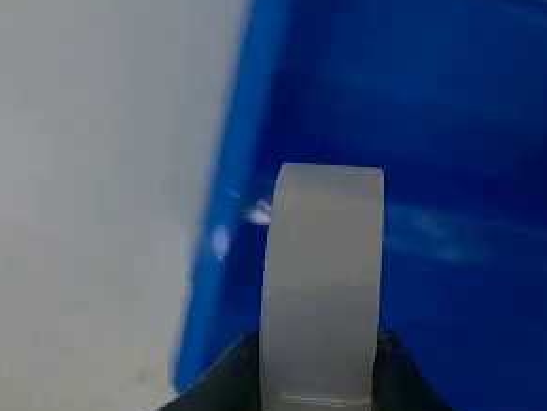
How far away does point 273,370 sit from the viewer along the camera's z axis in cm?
13.0

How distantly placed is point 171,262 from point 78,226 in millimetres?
45

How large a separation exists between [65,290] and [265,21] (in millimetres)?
189

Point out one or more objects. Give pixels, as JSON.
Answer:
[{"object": "clear tape ring", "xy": [324, 285]}]

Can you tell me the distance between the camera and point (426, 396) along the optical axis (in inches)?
4.01

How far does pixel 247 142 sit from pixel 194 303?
6.5 cm

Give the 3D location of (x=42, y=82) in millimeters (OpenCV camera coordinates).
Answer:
(-95, -50, 321)

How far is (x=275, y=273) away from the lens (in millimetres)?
131

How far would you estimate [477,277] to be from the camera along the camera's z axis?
0.369 metres

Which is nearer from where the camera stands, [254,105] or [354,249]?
[354,249]

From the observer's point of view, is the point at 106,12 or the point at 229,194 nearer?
the point at 229,194

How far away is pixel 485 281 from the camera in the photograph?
37.0 cm

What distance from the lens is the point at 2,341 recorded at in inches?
14.64

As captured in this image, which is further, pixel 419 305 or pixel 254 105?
pixel 419 305

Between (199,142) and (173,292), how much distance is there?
78 millimetres

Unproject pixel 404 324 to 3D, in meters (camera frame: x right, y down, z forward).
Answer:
(0.066, 0.060, 0.367)

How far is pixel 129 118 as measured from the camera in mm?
330

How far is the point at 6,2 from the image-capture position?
1.011ft
